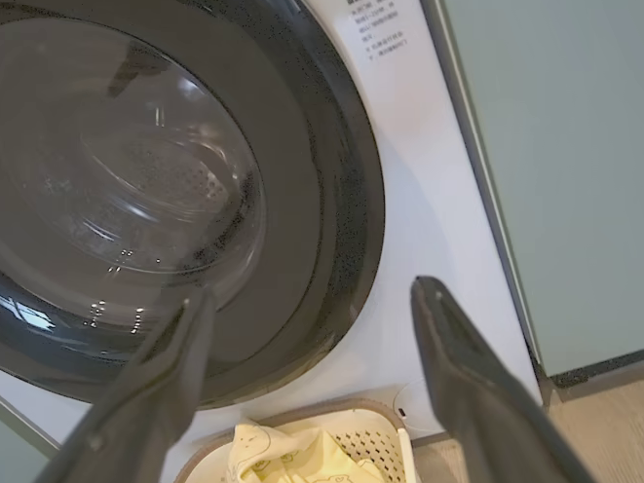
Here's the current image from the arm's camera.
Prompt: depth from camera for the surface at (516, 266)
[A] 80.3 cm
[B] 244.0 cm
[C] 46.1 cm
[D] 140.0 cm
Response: [C] 46.1 cm

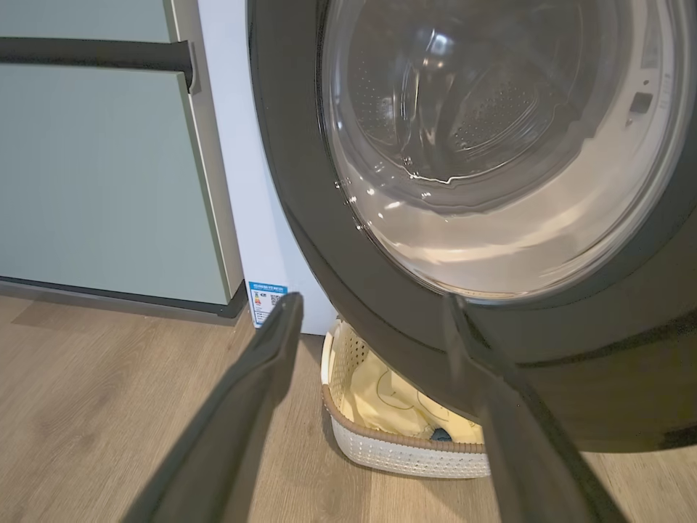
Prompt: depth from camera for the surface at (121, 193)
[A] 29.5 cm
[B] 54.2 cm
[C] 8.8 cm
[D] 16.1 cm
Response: [B] 54.2 cm

